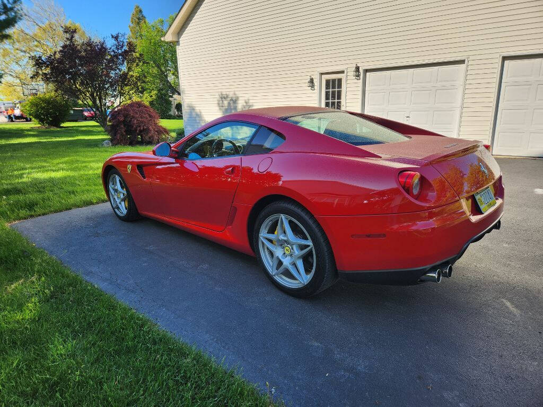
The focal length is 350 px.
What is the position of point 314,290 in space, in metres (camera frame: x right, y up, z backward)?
(0.30, -0.61, -2.46)

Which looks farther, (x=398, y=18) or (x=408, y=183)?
(x=398, y=18)

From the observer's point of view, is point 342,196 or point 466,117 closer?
point 342,196

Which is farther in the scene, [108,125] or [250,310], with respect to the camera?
[108,125]

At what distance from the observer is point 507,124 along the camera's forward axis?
8617 mm

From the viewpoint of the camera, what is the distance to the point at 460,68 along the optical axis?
8938 mm

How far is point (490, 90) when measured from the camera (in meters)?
8.62

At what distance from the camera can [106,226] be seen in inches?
172

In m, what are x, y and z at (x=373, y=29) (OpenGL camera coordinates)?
(2.89, 4.91, -9.98)

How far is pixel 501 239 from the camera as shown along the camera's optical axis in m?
3.61

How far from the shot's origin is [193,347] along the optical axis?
2.07 metres

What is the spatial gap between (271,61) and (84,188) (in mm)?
8626

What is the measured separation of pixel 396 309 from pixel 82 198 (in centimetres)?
497

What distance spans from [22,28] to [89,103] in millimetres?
16558

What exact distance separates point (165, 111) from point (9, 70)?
1378 cm

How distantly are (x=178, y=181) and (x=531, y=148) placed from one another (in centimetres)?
873

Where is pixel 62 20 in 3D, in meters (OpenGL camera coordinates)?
(-17.38, 15.22, -29.33)

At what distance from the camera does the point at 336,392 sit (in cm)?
176

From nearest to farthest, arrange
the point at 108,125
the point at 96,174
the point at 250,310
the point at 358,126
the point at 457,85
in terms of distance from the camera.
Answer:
1. the point at 250,310
2. the point at 358,126
3. the point at 96,174
4. the point at 457,85
5. the point at 108,125

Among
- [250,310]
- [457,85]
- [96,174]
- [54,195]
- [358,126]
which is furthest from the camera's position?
[457,85]

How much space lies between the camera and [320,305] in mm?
2531

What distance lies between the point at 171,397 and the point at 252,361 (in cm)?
48

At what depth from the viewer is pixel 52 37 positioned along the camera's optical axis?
28453 millimetres
